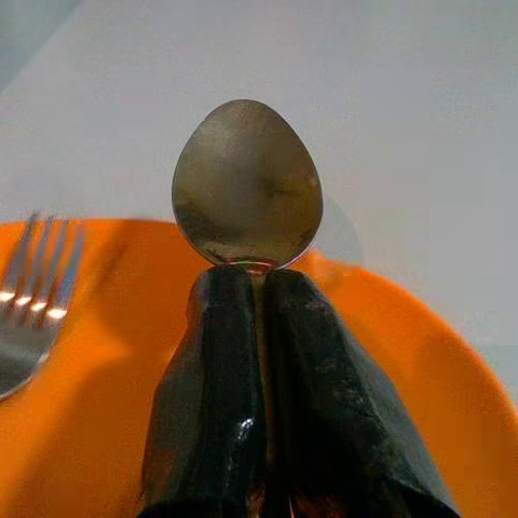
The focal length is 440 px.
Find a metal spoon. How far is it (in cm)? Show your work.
Pixel: (248, 183)
Edge pixels: (191, 135), (305, 249)
Size in the image = sqrt((305 - 191)^2 + (249 - 135)^2) = 161 px
Real size: about 4.6 cm
Depth = focal length * real size / size in the image = 440 * 4.6 / 161 = 12.6 cm
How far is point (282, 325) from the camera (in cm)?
7.6
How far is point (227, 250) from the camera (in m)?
0.12
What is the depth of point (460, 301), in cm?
13.3
